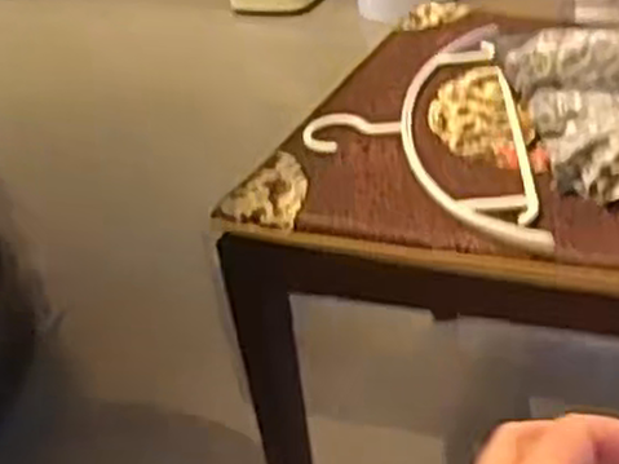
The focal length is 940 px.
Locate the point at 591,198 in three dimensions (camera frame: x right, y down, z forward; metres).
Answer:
(0.218, -0.026, 0.710)

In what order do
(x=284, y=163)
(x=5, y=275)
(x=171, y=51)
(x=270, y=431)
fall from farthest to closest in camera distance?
(x=171, y=51)
(x=5, y=275)
(x=270, y=431)
(x=284, y=163)

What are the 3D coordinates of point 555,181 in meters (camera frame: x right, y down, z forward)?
(0.196, -0.040, 0.733)

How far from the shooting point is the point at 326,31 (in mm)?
2396

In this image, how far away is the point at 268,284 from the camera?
2.773 ft

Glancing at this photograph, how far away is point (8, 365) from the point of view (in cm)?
136.1

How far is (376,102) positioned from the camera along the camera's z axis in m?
0.90

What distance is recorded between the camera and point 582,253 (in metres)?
0.67

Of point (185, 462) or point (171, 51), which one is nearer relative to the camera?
point (185, 462)

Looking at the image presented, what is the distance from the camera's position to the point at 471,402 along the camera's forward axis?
4.296ft

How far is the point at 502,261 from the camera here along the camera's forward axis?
2.261 feet

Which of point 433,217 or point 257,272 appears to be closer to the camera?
point 433,217

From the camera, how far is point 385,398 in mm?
1450

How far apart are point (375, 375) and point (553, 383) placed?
12.39 inches

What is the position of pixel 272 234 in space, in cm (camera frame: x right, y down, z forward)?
(-2.9, 0.2, 75.6)

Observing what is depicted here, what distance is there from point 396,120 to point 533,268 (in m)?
0.24

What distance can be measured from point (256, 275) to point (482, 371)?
57.4cm

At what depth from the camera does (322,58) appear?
91.90 inches

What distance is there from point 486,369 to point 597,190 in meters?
0.64

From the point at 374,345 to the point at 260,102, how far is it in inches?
38.90

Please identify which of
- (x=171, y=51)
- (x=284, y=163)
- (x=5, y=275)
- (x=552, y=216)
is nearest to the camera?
(x=552, y=216)

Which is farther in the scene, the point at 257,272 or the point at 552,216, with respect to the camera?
the point at 257,272

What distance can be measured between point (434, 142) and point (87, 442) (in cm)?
80.7
